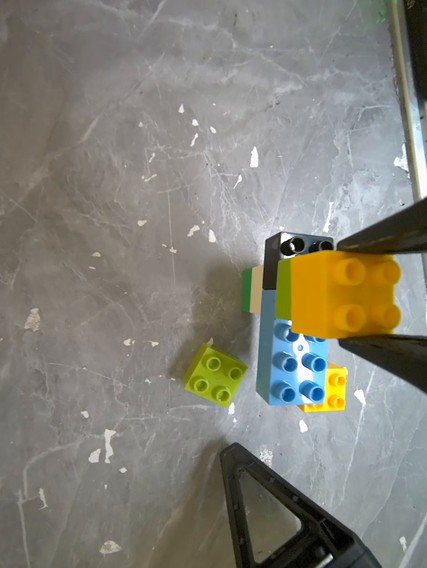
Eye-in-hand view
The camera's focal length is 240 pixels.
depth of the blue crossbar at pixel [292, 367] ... 13.1 centimeters
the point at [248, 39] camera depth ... 20.5 centimeters
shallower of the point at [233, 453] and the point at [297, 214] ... the point at [233, 453]
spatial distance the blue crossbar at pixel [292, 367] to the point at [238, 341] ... 5.8 centimeters
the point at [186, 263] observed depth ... 18.3 centimeters
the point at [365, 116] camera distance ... 21.8 centimeters
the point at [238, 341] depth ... 18.5 centimeters
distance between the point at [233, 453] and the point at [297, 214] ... 19.2 centimeters
